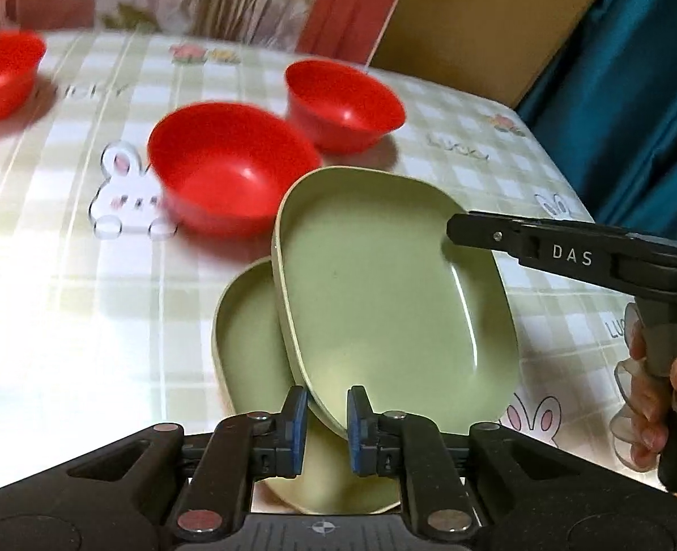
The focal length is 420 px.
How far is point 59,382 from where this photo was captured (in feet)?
0.636

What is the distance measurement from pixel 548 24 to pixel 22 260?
0.845 meters

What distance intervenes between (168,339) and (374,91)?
0.327m

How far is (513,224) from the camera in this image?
19.5 centimetres

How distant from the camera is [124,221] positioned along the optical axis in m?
0.270

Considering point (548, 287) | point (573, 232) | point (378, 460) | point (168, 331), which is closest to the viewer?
point (378, 460)

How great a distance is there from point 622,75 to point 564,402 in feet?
2.084

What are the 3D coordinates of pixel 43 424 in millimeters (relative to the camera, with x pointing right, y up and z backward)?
(-163, -81, -177)

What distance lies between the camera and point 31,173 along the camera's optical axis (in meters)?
0.260

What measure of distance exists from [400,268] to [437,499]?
0.529ft

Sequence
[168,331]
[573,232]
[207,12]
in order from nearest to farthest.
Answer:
[573,232] < [168,331] < [207,12]

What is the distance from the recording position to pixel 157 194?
29.4 centimetres

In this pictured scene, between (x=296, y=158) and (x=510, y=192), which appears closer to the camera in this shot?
(x=296, y=158)

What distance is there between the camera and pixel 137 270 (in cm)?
25.3

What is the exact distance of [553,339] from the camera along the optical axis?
37.1 cm

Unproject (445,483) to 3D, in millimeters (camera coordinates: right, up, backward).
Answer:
(20, -38, -67)

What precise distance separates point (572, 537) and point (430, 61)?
74.9 cm

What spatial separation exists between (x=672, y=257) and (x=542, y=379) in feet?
0.776

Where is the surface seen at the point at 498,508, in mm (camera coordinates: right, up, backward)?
(30, -43, -65)

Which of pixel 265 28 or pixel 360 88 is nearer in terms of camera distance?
pixel 360 88

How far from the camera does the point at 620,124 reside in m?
0.602

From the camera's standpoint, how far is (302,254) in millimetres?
190
